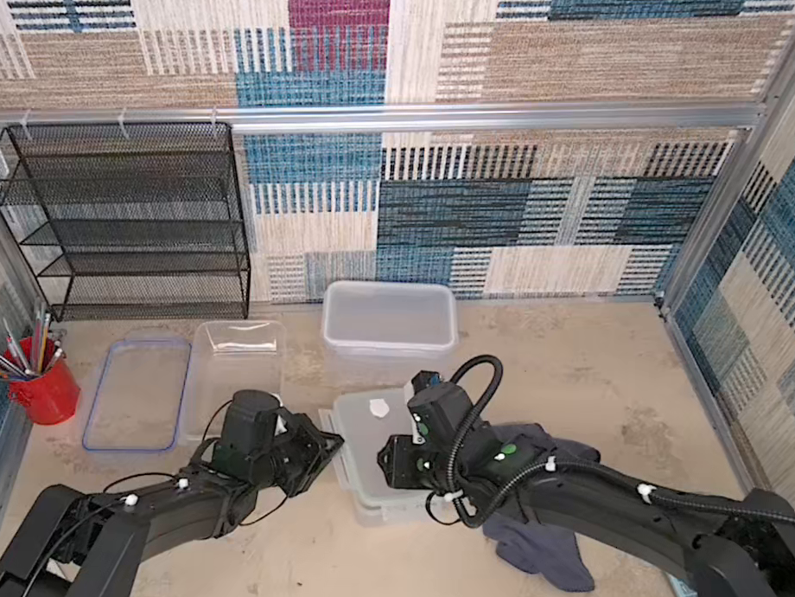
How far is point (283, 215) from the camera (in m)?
1.114
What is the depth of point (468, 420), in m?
0.692
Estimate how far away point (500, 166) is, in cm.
105.3
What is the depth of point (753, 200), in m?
1.023
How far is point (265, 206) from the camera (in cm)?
110.4
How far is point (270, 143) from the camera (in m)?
1.010
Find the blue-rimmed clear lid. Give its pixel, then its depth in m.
(136, 407), 1.115 m
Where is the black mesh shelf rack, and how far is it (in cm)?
(115, 219), 111.2 cm
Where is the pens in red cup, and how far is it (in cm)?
(44, 345), 103.0 cm
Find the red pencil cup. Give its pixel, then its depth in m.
(50, 398), 1.030 m
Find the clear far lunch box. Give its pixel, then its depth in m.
(376, 330), 1.051 m
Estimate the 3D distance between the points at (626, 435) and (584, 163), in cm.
44.1
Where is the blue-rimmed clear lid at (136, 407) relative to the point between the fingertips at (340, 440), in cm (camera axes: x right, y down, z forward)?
-34.6, -3.8, 17.9
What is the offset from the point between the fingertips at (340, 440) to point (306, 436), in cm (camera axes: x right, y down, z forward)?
-4.6, -1.6, -9.6
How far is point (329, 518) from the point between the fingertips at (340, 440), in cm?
12.3
